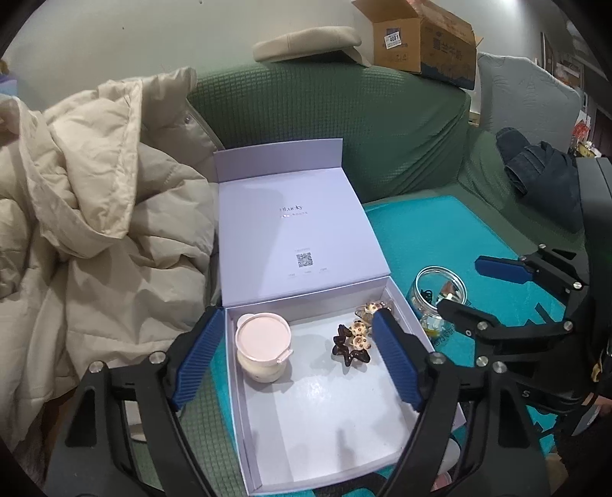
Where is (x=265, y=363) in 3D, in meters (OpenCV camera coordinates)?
(-0.033, 0.114, 0.207)

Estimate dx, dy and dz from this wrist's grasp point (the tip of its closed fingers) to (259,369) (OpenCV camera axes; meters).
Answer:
(-0.041, 0.095, 0.089)

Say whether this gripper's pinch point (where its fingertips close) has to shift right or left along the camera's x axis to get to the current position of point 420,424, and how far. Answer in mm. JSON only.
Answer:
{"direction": "right", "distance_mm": 35}

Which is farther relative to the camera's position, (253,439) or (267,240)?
(267,240)

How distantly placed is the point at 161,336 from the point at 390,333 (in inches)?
9.04

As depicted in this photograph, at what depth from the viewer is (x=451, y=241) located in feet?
1.359

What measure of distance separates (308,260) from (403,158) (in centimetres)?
40.7

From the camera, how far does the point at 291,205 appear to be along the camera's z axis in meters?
0.356

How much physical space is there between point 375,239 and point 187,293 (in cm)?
25.8

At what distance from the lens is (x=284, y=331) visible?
0.756 feet

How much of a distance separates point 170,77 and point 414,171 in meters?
0.594

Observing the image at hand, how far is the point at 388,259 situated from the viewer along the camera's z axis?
0.395 metres

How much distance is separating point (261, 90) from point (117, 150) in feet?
0.790

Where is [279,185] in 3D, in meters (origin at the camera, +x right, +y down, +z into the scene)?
(-0.032, -0.099, 0.378)

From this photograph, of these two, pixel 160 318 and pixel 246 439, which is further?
pixel 160 318

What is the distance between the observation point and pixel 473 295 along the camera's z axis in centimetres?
31.9

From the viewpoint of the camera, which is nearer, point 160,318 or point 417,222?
point 160,318

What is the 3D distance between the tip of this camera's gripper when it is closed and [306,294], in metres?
0.157

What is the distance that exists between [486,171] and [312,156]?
2.046ft

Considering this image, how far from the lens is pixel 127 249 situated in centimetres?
21.4

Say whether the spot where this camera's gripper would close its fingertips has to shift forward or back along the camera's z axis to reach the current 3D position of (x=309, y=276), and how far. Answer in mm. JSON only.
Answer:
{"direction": "forward", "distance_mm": 163}

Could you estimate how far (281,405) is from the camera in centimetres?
22.6

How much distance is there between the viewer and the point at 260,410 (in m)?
0.221

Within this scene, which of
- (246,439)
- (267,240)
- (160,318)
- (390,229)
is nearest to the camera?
(246,439)

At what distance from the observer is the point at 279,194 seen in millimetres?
367

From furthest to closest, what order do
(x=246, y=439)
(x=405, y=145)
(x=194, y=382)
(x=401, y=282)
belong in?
(x=405, y=145) → (x=401, y=282) → (x=246, y=439) → (x=194, y=382)

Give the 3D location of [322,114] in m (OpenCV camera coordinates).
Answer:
(0.044, -0.242, 0.385)
